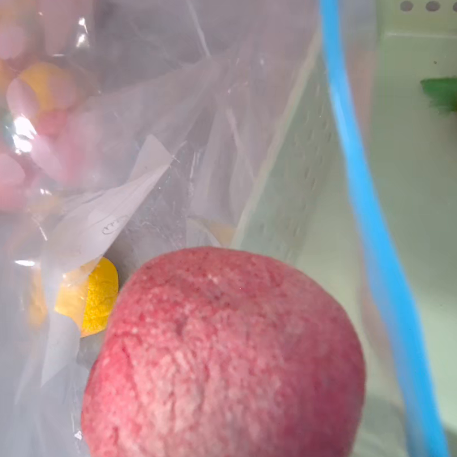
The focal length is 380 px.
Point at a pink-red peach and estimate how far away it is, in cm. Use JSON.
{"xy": [221, 394], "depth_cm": 6.8}
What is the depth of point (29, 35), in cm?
28.1
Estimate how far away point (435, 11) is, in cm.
23.6
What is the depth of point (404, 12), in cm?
24.4
